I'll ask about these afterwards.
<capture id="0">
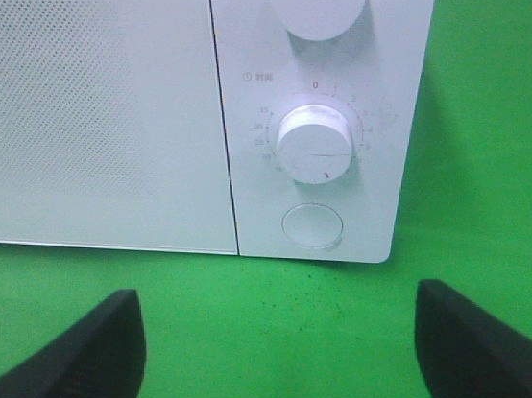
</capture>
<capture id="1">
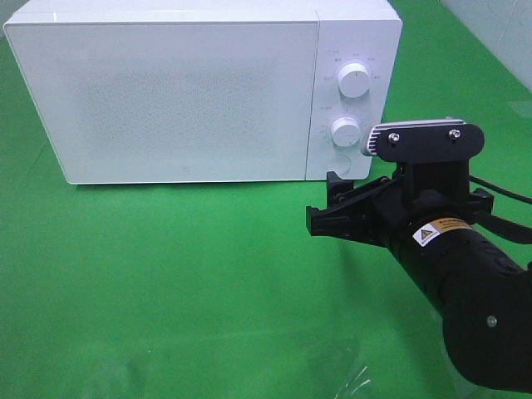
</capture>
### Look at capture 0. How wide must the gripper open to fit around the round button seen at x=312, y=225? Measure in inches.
1.4

